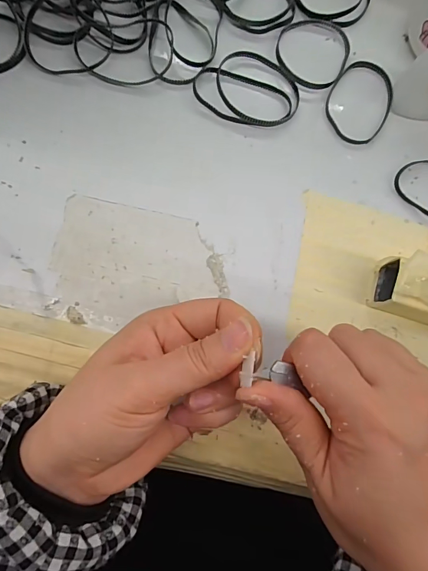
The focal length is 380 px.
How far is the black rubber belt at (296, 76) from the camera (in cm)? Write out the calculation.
Edges: (275, 54), (349, 54)
True span ≈ 5.7 cm
Apparent span = 349 − 275 = 74 px
Distance from the camera = focal length × true span / apparent span = 380 × 5.7 / 74 = 29.3 cm
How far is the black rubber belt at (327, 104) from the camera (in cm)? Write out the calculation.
Edges: (358, 60), (358, 145)
True span ≈ 6.4 cm
Apparent span = 145 − 60 = 85 px
Distance from the camera = focal length × true span / apparent span = 380 × 6.4 / 85 = 28.6 cm
